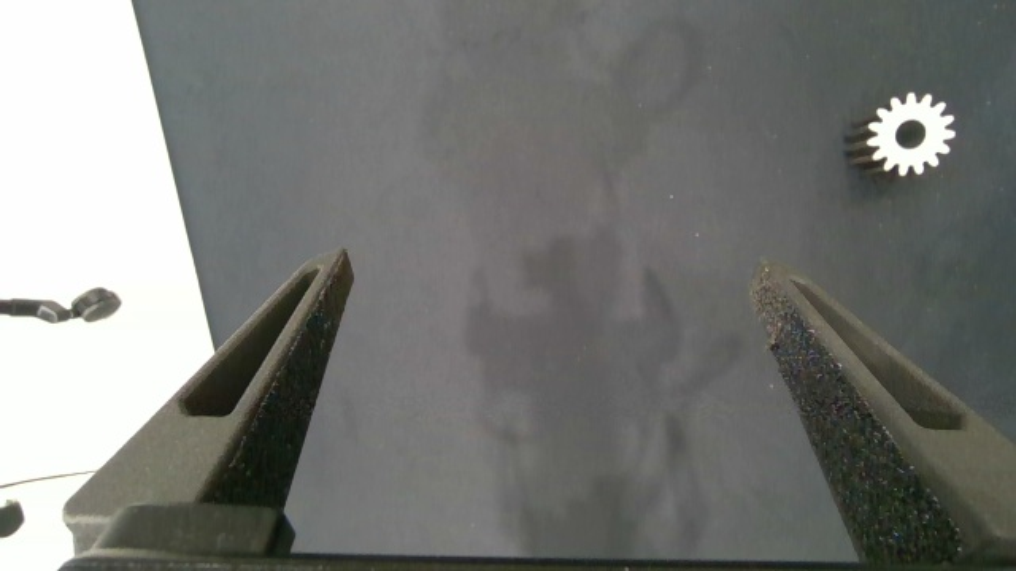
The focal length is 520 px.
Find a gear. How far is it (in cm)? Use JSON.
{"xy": [897, 141], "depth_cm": 28.2}
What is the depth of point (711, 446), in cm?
32.7
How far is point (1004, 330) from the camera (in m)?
0.30
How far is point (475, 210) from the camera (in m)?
0.33
